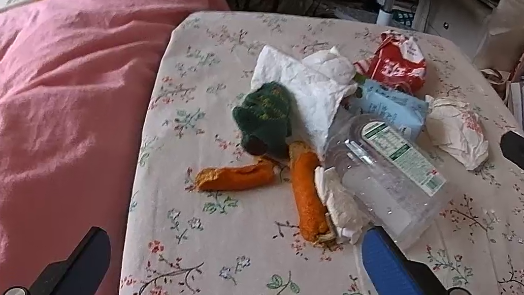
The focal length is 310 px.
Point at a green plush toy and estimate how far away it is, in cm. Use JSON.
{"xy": [263, 115], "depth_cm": 24.3}
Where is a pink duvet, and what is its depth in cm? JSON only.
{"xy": [9, 122], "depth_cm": 23.0}
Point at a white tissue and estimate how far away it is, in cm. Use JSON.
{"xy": [317, 92], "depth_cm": 25.9}
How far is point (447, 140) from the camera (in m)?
0.28
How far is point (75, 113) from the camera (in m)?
0.27
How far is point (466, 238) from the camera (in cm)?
21.0
